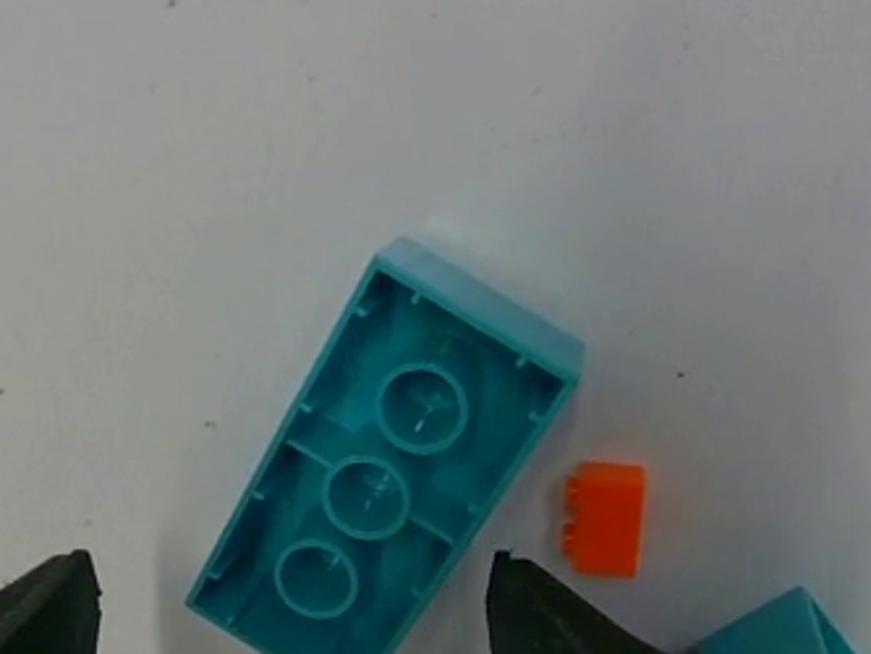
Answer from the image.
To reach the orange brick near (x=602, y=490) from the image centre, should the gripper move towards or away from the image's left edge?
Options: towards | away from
away from

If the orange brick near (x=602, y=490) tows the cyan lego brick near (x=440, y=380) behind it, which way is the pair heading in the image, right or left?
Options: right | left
right

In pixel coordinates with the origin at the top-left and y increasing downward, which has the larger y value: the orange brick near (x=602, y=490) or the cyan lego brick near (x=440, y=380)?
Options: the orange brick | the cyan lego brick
the orange brick

